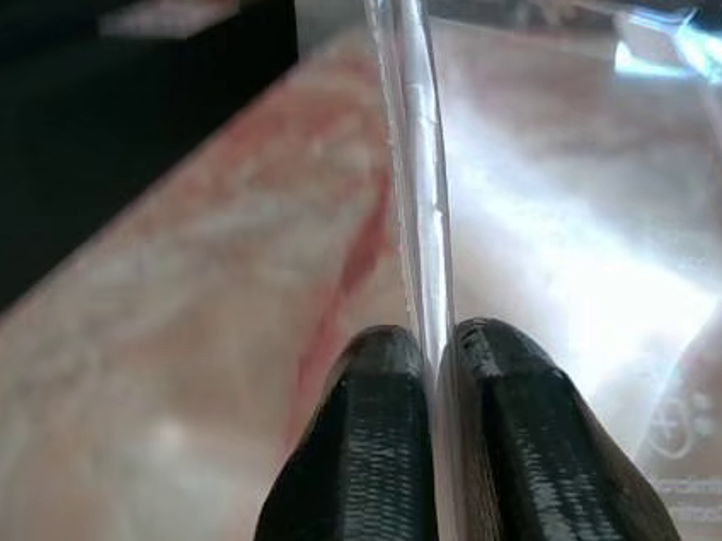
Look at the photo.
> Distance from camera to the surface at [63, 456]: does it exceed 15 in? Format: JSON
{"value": false}
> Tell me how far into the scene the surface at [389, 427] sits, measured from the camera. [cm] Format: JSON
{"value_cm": 6.8}
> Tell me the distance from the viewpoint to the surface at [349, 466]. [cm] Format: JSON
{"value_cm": 6.3}
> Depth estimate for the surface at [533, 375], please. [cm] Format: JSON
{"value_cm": 7.5}
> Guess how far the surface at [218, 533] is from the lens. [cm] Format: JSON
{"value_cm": 21.9}
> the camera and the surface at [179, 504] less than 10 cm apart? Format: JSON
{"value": false}
